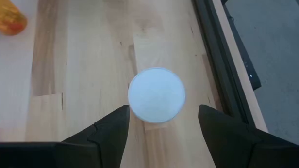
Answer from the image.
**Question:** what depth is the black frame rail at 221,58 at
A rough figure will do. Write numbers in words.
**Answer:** One hundred ninety-four millimetres

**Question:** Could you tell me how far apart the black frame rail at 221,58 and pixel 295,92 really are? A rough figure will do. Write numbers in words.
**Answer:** One thousand three hundred twenty-three millimetres

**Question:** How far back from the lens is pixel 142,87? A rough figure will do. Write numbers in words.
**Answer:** One hundred twenty-four millimetres

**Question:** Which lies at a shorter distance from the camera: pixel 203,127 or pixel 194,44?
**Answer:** Pixel 203,127

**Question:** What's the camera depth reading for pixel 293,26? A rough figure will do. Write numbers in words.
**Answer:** One thousand three hundred five millimetres

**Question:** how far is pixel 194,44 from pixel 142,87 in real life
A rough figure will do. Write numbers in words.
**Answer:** One hundred twenty-eight millimetres

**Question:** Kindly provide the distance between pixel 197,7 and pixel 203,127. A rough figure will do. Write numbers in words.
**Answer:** One hundred ninety-seven millimetres

